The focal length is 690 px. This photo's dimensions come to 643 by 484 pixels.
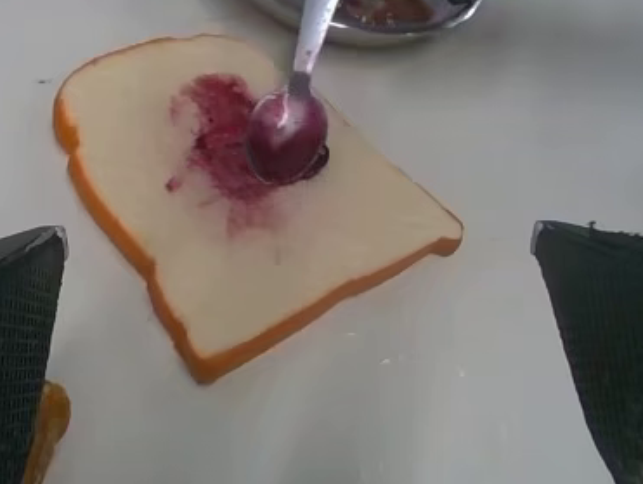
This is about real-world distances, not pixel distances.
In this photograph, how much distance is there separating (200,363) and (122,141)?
9.0 cm

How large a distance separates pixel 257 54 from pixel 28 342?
22.2cm

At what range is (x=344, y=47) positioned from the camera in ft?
1.056

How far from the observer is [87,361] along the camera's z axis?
20.0cm

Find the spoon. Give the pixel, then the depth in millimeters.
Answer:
(297, 94), 236 millimeters

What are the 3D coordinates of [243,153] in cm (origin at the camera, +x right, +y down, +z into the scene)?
(-2.8, -3.2, 24.6)

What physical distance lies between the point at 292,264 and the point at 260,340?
28 millimetres

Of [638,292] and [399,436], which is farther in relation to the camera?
[399,436]

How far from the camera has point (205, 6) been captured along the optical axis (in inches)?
12.73

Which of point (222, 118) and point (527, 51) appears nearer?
point (222, 118)

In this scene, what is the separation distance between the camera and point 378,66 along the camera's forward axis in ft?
1.040

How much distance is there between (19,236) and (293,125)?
152 millimetres

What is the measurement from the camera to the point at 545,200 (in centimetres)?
28.3

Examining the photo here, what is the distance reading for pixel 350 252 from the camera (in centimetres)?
23.1

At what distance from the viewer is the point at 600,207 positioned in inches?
11.33

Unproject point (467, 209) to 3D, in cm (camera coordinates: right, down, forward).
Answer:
(5.5, -1.3, 27.2)

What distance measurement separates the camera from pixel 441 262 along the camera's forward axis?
0.252m

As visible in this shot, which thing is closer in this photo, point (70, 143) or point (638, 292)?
point (638, 292)
